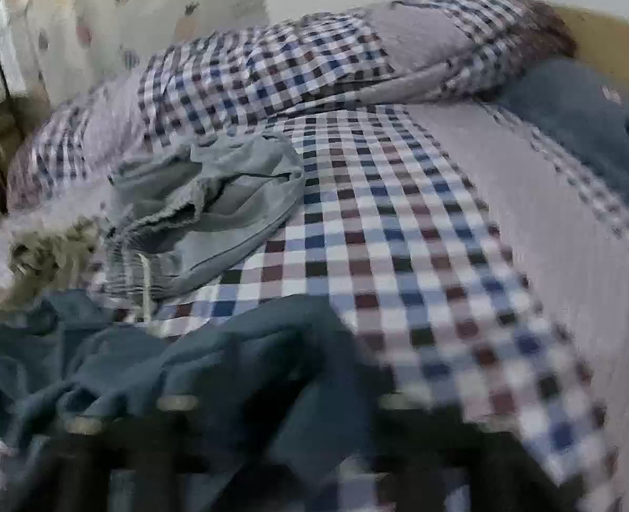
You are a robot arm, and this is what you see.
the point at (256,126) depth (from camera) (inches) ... 29
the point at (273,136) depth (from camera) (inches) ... 19
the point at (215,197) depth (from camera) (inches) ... 18
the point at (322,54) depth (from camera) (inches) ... 27
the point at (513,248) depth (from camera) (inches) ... 14
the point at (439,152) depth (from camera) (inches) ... 22
